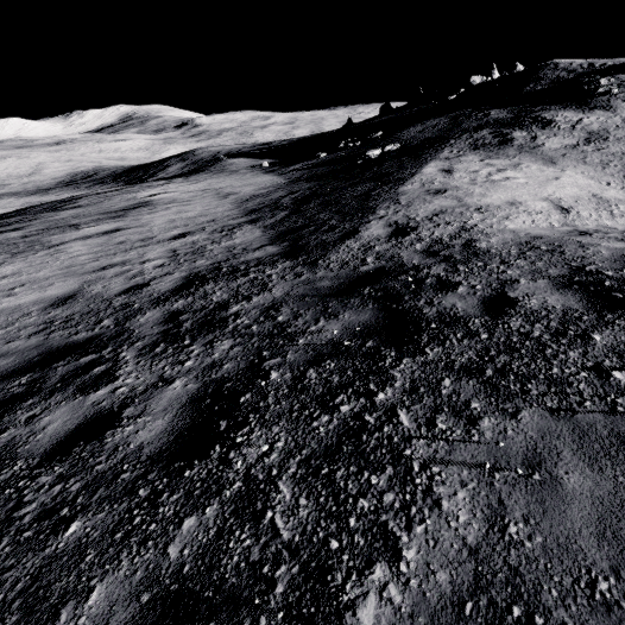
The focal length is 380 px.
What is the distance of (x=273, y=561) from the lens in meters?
1.87

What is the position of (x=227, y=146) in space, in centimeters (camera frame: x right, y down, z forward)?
(-1696, -3336, 7799)

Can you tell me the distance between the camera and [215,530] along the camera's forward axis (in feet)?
6.87

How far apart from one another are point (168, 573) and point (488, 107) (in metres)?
31.1

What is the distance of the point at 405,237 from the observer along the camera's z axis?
719 cm

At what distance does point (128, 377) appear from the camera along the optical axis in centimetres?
391

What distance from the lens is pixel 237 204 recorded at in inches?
561

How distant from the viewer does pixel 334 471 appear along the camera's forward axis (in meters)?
2.33

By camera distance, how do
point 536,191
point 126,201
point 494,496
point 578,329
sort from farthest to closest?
point 126,201, point 536,191, point 578,329, point 494,496

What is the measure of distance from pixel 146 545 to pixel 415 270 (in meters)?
4.67

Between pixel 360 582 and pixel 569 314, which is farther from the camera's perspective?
pixel 569 314

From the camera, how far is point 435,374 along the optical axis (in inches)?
121

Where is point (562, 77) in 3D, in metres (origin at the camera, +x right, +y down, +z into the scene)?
(17.88, -16.72, 26.91)

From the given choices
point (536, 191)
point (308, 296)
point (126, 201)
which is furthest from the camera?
point (126, 201)

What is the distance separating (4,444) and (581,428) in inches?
169

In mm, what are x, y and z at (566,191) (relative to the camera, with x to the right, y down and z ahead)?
(6625, -3140, 9765)

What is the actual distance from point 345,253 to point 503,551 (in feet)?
18.1

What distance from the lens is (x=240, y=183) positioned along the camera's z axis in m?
20.4

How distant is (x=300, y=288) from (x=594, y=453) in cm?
413

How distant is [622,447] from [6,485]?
13.2ft

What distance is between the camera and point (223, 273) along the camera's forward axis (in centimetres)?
689

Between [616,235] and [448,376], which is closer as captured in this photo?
[448,376]

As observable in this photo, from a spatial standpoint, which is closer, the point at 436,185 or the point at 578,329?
the point at 578,329
